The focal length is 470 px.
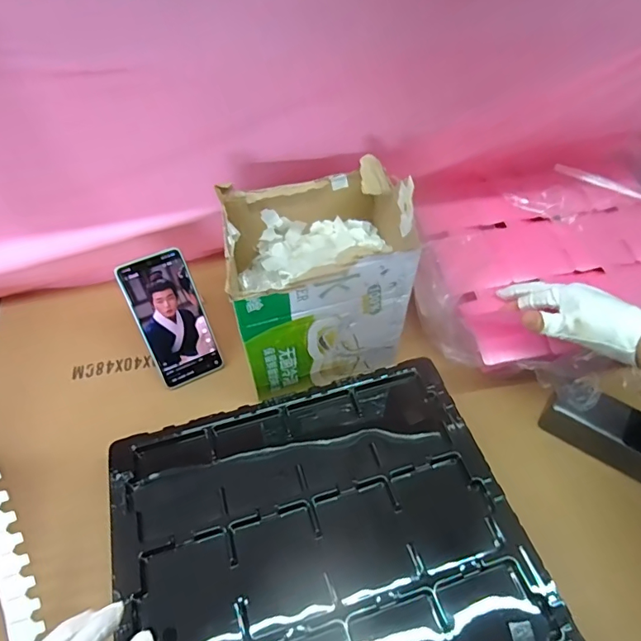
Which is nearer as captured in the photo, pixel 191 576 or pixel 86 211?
pixel 191 576

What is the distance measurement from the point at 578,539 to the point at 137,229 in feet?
2.098

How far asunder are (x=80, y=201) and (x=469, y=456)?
0.548 m

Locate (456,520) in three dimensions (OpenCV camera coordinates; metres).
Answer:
(0.140, 0.207, 0.481)

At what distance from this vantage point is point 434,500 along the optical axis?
49.1cm

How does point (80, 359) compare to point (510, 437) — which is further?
point (80, 359)

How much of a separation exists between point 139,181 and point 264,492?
1.308 feet

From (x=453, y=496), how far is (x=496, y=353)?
16.5 centimetres

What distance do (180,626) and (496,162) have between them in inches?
29.26

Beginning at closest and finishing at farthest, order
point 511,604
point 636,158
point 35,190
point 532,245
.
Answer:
point 511,604 < point 35,190 < point 532,245 < point 636,158

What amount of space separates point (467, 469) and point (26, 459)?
486 millimetres

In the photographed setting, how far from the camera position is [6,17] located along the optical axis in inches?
16.92

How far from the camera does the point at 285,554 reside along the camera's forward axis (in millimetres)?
498

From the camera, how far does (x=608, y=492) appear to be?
0.514 meters

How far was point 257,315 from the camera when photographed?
0.451 meters

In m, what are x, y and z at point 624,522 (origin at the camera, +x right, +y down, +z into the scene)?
(0.324, 0.216, 0.498)

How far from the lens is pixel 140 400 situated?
0.605m

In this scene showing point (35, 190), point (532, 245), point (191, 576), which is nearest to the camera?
point (191, 576)

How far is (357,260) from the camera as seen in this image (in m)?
0.433

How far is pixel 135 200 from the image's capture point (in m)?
0.591

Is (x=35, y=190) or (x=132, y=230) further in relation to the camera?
(x=132, y=230)

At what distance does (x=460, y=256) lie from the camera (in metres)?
0.610

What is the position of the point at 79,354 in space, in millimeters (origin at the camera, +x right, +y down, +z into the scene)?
(-332, 47, 644)
